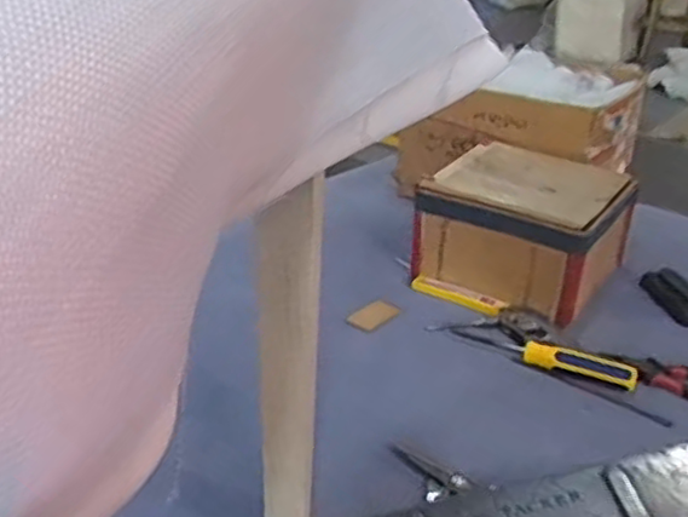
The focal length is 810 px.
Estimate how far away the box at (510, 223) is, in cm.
103.7
